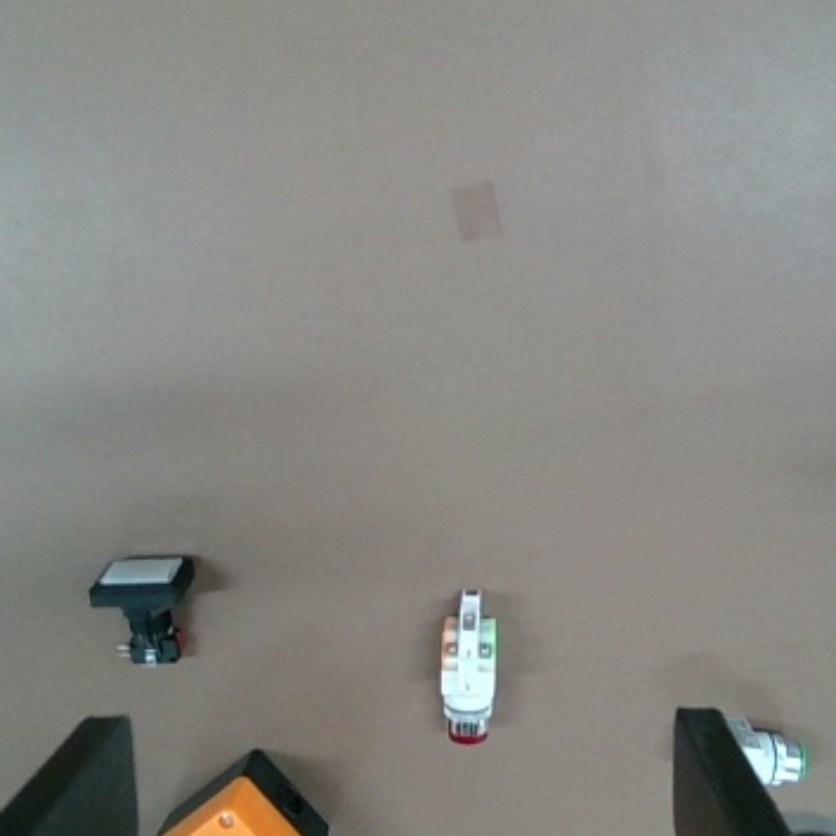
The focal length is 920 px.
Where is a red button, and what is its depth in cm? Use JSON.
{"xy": [466, 669], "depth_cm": 50.3}
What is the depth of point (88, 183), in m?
0.50
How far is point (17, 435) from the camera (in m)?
0.53
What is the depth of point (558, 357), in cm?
51.1
